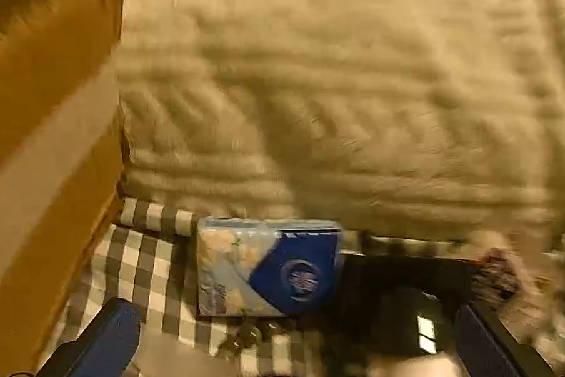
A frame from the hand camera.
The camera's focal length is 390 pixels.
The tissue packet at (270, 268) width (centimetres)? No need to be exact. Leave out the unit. 6
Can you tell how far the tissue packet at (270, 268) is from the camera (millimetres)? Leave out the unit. 173
